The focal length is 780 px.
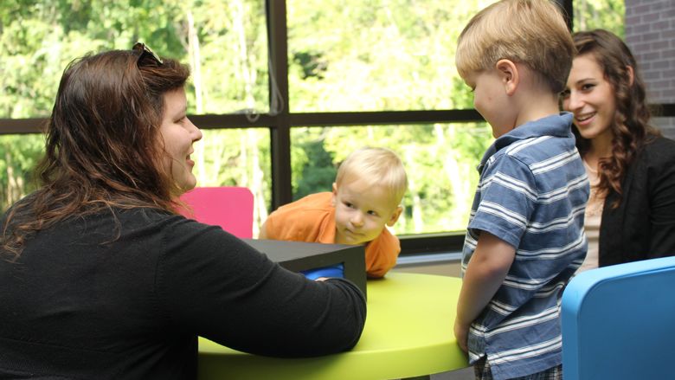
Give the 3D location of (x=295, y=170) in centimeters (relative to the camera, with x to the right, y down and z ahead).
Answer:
(-23, -11, 424)

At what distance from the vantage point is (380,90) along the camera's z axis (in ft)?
14.4

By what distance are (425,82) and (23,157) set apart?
2.19 meters

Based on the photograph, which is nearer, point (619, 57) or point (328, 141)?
point (619, 57)

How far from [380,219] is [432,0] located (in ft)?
9.03

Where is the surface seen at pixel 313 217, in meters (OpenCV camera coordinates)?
(-0.07, 0.08, 2.25)

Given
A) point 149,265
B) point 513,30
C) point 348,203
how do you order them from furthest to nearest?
point 348,203, point 513,30, point 149,265

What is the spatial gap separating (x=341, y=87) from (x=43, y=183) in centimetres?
306

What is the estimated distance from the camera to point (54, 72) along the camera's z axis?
3758mm

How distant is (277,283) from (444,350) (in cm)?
38

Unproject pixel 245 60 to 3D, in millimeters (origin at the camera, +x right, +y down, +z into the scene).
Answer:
(-489, -689, 4141)

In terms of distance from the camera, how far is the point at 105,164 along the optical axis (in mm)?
1267

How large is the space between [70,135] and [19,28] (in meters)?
2.75

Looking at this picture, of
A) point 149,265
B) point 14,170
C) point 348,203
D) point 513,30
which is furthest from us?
point 14,170

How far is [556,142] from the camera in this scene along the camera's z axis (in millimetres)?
1419

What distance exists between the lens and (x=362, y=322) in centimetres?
134

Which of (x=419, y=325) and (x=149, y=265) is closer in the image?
(x=149, y=265)

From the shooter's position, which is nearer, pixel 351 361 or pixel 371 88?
pixel 351 361

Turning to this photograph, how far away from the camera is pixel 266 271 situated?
46.5 inches

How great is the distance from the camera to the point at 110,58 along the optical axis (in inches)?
51.1

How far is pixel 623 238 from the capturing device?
2.17 metres

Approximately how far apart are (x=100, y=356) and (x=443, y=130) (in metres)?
3.58

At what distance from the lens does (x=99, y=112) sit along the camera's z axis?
126 centimetres
